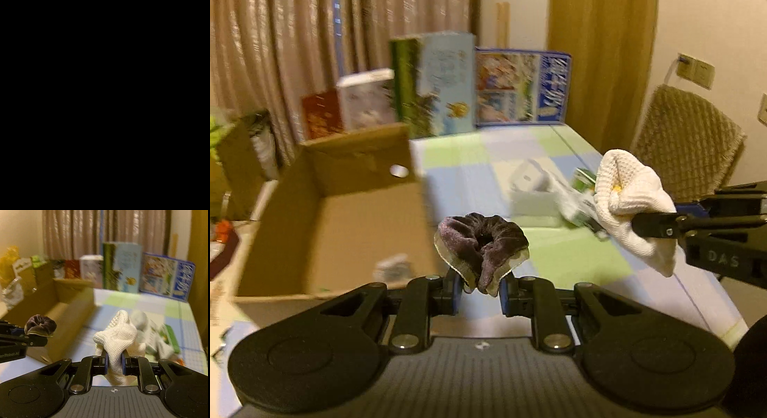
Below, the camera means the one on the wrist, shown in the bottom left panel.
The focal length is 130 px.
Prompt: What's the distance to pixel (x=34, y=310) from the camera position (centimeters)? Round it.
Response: 47

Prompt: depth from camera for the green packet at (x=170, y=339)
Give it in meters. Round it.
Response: 0.32

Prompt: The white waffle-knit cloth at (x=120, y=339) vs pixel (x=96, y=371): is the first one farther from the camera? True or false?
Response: True

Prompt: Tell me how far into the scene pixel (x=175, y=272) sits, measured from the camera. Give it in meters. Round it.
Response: 0.55

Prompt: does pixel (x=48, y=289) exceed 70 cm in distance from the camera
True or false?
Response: False

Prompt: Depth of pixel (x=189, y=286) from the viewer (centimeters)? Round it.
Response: 55

